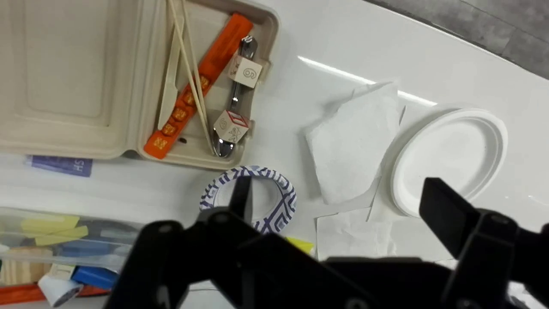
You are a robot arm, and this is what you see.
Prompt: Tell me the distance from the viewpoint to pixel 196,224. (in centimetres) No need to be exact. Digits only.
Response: 12

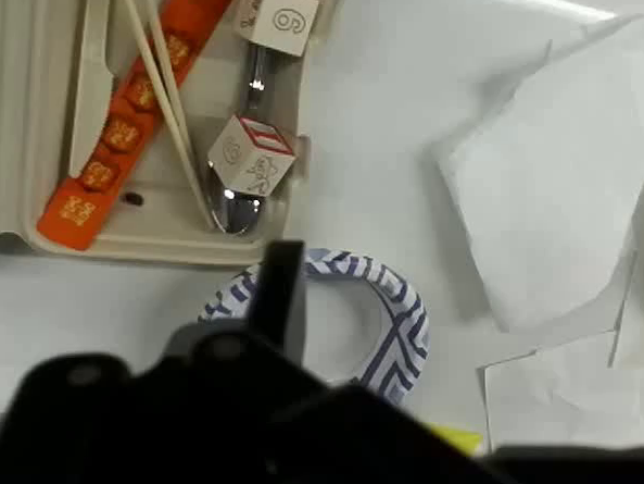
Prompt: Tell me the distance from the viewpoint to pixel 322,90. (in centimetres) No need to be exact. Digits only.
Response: 46

